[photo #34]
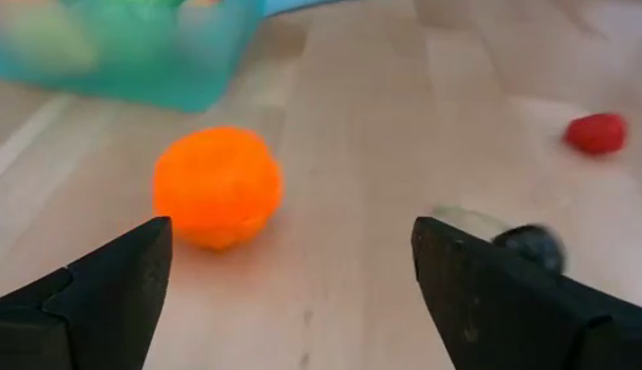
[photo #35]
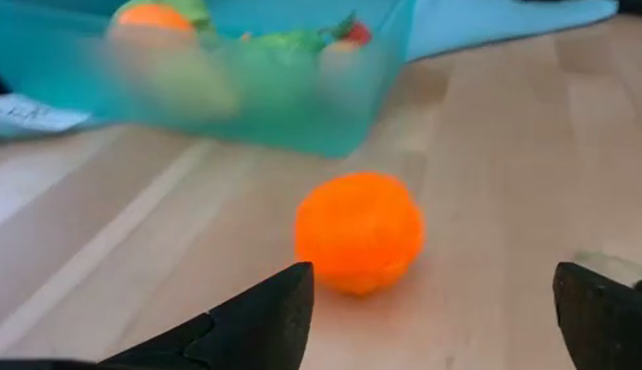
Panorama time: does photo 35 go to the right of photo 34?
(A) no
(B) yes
A
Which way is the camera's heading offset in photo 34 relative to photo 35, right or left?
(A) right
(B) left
A
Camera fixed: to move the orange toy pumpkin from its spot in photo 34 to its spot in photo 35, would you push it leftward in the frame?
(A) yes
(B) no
B
